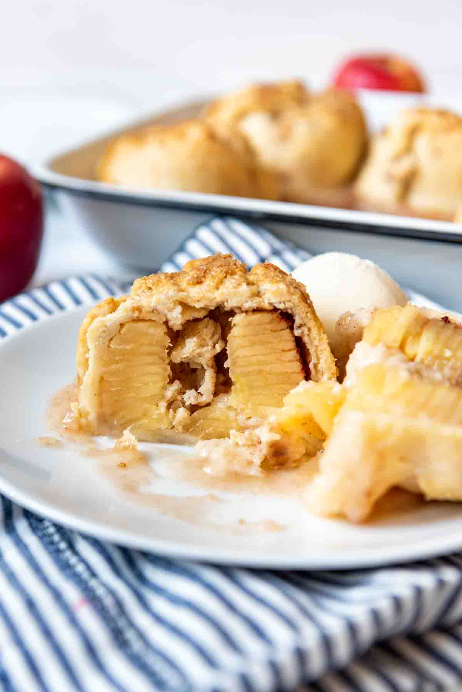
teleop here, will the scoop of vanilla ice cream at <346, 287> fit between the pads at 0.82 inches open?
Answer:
nope
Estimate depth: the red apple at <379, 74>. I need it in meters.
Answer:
1.114 meters
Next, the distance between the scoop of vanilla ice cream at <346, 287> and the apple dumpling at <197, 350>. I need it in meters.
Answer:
0.069 meters
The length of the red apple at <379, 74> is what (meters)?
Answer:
0.065 meters
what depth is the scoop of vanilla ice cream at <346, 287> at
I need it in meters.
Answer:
0.578 meters
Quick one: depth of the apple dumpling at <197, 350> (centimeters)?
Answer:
55.1 centimeters
